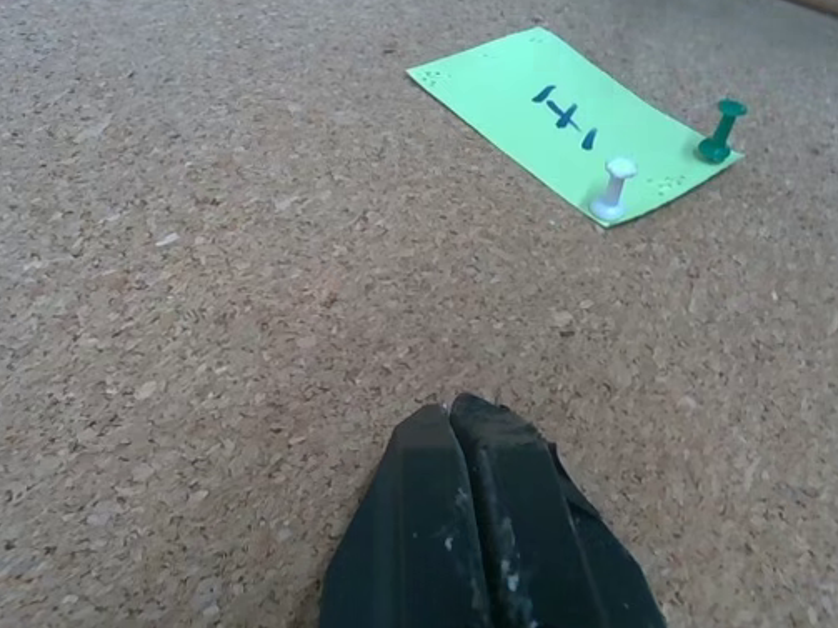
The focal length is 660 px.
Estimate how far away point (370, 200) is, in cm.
13.9
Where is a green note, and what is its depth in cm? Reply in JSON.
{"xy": [573, 119], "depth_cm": 16.7}
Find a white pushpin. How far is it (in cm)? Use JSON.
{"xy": [613, 187], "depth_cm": 14.0}
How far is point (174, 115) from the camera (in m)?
0.151
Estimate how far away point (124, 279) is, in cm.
11.8
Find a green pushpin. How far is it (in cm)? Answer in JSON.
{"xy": [723, 134], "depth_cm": 15.3}
